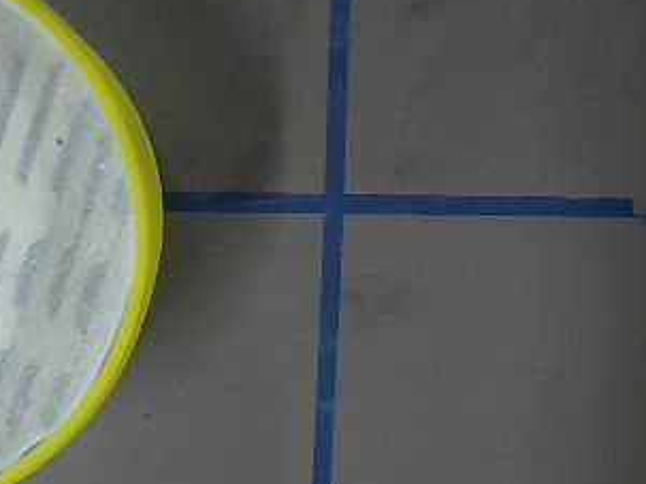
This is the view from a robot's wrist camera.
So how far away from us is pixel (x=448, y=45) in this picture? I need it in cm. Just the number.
49.4

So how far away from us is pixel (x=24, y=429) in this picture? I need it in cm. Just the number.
38.4

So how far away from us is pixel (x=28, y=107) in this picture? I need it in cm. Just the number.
38.6

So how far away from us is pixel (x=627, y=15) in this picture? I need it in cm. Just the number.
50.5

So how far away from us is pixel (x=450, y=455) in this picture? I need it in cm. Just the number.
51.3

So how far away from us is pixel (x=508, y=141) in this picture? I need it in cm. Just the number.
50.2

